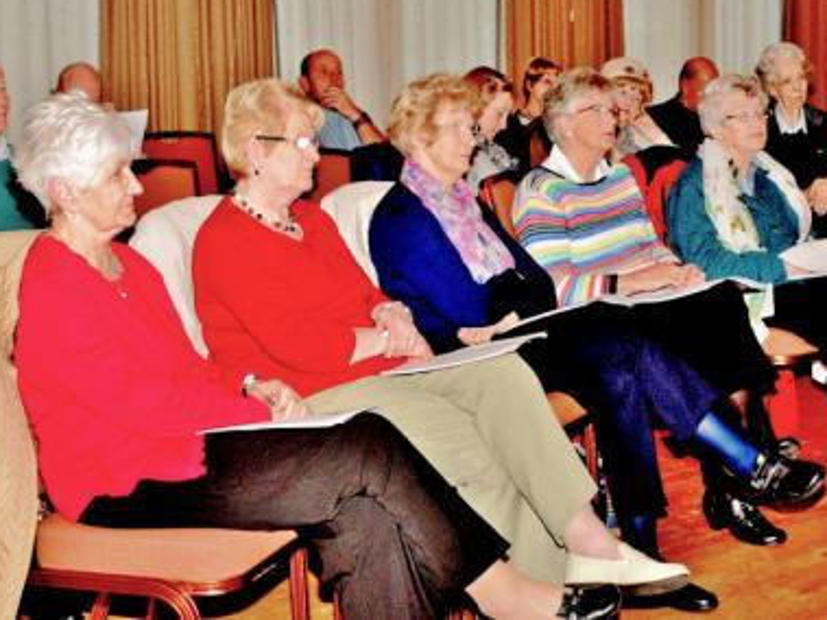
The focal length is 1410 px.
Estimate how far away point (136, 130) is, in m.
3.840
